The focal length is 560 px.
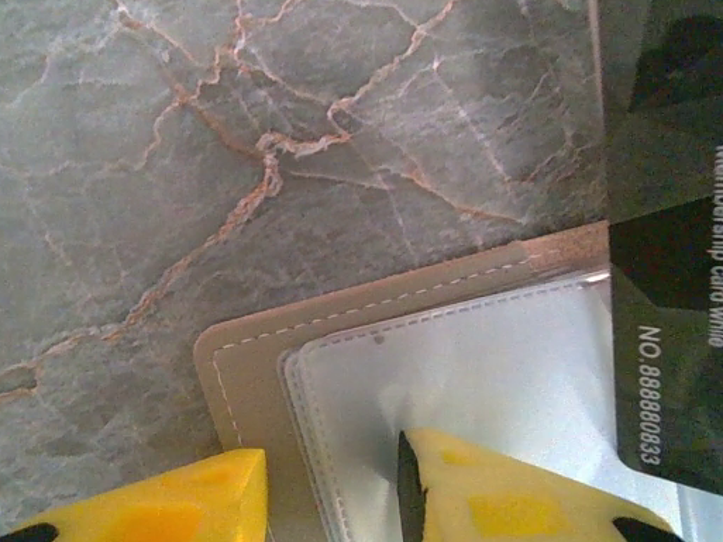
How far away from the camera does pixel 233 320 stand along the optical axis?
9.3 centimetres

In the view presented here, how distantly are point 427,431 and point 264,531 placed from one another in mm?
32

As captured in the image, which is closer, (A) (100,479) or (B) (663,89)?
(B) (663,89)

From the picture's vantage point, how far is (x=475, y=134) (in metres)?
0.092

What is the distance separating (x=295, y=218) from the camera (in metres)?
0.090

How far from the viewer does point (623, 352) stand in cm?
9.1

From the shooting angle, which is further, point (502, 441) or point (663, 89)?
point (502, 441)

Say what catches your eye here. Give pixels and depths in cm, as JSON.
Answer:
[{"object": "grey marbled tabletop", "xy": [162, 125], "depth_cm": 8.3}, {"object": "flat olive-tan folding card holder", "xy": [240, 372], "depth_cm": 9.5}]

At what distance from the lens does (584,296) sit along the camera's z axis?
0.325 feet

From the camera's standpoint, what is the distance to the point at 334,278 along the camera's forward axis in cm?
9.4

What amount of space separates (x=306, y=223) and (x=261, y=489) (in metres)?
0.043

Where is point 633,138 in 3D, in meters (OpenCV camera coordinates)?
(0.037, -0.018, 0.078)

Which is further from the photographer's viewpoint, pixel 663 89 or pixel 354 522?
pixel 354 522

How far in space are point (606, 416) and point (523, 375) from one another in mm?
17

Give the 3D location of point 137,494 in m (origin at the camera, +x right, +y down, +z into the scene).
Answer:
(-0.029, 0.029, 0.070)

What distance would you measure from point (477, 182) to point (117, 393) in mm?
71

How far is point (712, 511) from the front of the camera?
0.112 m

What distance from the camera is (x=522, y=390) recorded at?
100 mm
